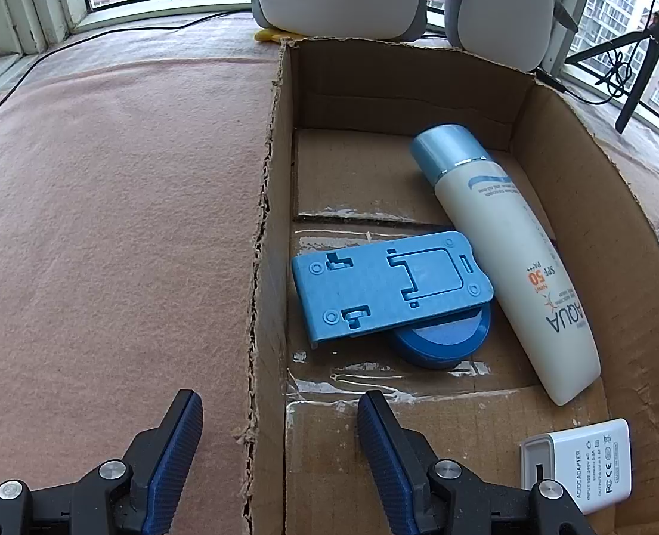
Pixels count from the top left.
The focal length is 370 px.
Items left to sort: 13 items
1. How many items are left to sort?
13 items
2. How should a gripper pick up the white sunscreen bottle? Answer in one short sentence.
Grip it gently across the middle of its body so it doesn't roll or get squeezed.
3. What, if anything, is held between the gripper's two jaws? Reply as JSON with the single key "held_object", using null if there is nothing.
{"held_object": null}
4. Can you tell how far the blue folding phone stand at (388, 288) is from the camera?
13.7 centimetres.
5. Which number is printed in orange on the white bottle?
50
